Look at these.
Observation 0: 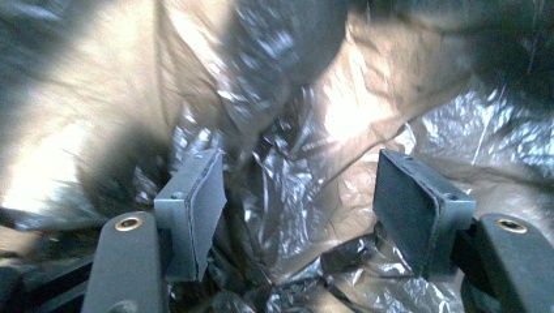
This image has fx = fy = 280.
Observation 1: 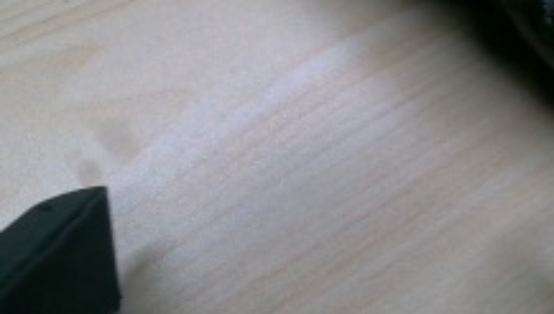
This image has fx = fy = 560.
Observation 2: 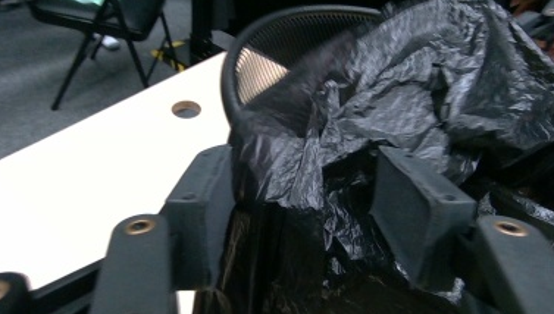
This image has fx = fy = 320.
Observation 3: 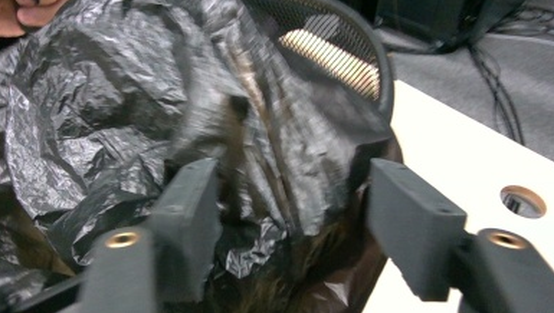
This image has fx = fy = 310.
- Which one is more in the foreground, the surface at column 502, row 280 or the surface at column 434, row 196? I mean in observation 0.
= surface at column 502, row 280
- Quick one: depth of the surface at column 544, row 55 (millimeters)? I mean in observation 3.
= 1607
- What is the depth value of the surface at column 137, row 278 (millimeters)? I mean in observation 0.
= 53
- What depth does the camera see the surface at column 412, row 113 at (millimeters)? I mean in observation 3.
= 509
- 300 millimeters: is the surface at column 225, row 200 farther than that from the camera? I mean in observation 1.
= no
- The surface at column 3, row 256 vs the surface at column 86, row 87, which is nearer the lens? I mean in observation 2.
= surface at column 3, row 256
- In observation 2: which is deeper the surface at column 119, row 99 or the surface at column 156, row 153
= surface at column 119, row 99
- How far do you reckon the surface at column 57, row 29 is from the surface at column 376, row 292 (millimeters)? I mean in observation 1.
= 105
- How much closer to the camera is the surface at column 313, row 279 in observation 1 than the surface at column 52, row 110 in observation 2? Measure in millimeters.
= 1228
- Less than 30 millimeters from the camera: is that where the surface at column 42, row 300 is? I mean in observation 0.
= no
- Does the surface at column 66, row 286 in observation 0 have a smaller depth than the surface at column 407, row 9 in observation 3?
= yes
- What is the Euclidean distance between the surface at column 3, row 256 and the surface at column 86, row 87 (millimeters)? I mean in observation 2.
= 1377
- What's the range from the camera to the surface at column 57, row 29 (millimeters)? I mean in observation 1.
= 148
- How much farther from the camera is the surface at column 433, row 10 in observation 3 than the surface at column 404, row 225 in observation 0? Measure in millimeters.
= 1495
